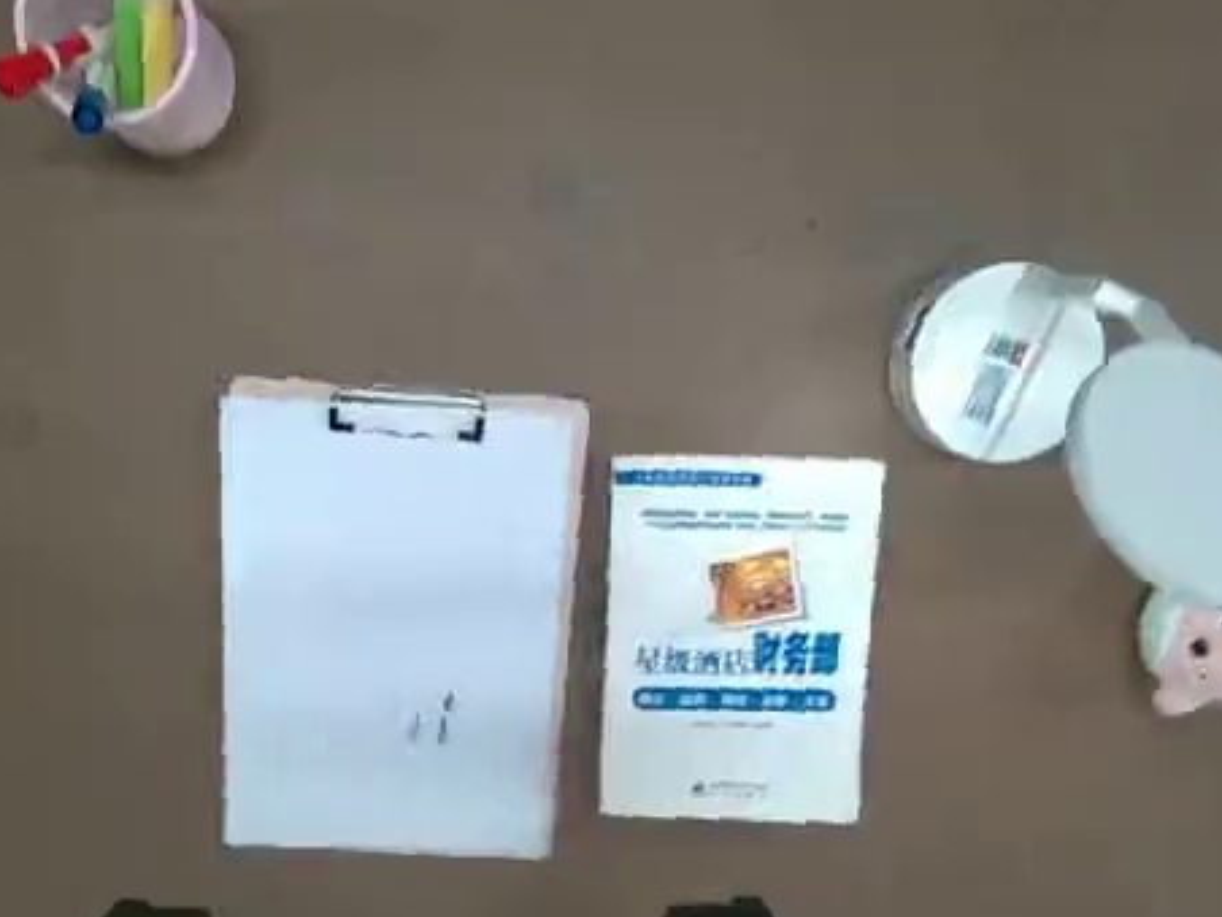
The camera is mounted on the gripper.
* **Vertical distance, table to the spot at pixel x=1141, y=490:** 26 cm
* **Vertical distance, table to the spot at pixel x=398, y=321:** 0 cm
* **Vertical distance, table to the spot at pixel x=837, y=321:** 0 cm
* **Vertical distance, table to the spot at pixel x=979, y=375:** 3 cm
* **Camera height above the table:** 66 cm
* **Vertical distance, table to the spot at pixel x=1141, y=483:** 26 cm
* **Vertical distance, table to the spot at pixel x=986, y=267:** 3 cm
